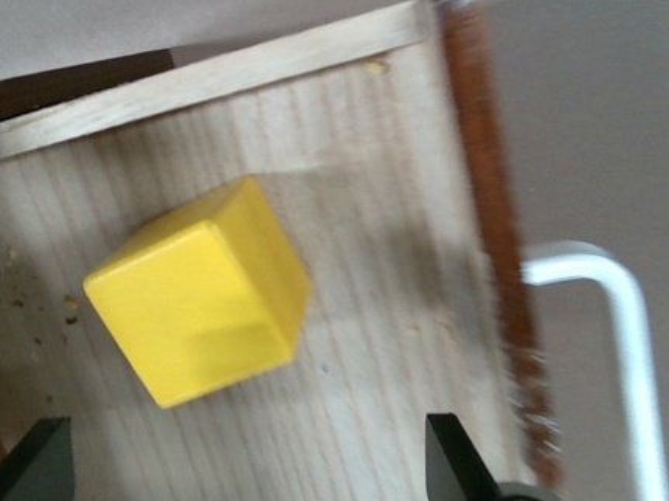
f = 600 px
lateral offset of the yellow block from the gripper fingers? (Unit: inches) From here, 0.5 inches left.
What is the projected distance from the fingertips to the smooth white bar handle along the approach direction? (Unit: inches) Approximately 1.0 inches.
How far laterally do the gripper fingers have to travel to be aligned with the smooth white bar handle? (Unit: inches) About 3.7 inches right, I think.
